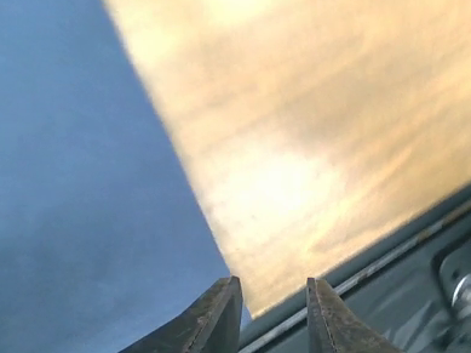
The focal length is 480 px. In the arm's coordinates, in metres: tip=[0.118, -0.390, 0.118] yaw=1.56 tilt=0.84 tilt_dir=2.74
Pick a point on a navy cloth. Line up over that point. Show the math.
Navy cloth: pixel (58, 240)
Where the gripper would land: (204, 245)
Gap right in the picture ~ -0.067 m
Gap up in the picture ~ 0.006 m
Picture right, in the arm's axes = (cos(yaw), sin(yaw)) = (cos(1.56), sin(1.56)) = (0.011, 1.000)
Picture up, in the arm's axes = (-sin(yaw), cos(yaw)) = (-1.000, 0.011)
Move = gap right * picture right + gap up * picture up = -0.067 * (0.011, 1.000) + 0.006 * (-1.000, 0.011) = (-0.007, -0.067) m
New position = tip + move = (0.118, -0.390) + (-0.007, -0.067) = (0.111, -0.457) m
Length of the move = sqrt((-0.007)**2 + (-0.067)**2) = 0.067 m
Lined up before moving (within 0.02 m)? 0.067 >= 0.02, so no
